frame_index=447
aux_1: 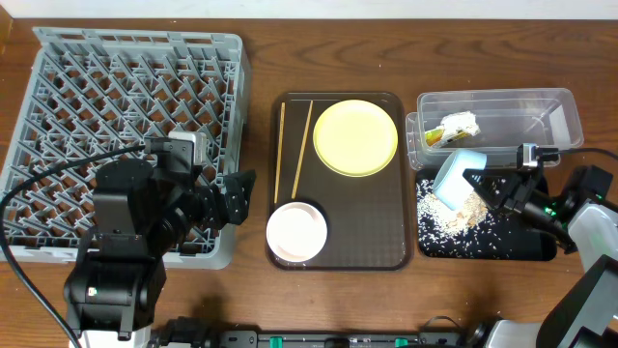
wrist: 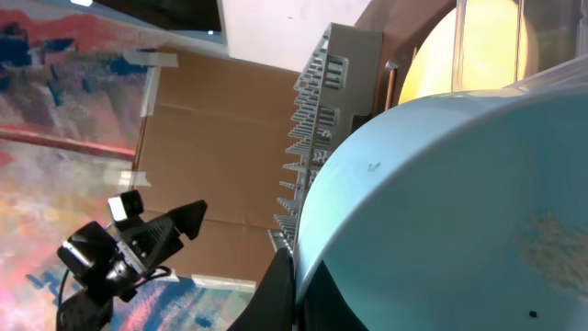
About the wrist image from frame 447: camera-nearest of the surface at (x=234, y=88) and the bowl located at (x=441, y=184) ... The bowl located at (x=441, y=184).
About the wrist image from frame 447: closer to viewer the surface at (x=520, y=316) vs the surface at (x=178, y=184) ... The surface at (x=520, y=316).
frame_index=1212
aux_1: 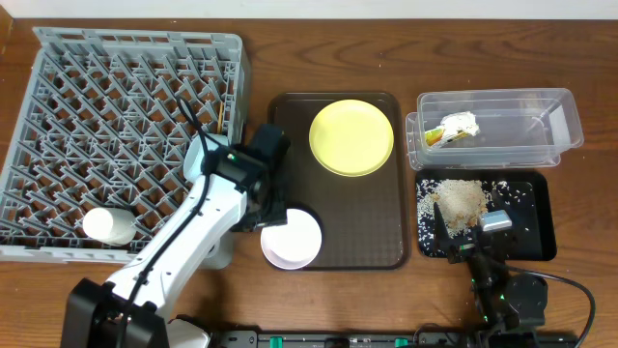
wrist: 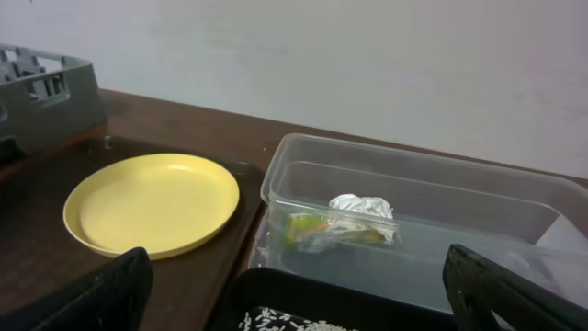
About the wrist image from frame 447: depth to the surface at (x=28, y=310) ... 98.5 cm.
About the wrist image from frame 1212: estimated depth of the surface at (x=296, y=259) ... 29.6 cm.
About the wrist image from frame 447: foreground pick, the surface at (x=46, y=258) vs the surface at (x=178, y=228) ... The surface at (x=178, y=228).
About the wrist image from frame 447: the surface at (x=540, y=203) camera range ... 11.2 cm.
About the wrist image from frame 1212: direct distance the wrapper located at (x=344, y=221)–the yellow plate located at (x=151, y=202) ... 23.5 cm.
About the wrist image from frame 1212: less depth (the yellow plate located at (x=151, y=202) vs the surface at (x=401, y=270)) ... The surface at (x=401, y=270).
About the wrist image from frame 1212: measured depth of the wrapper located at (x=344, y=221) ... 27.4 cm.
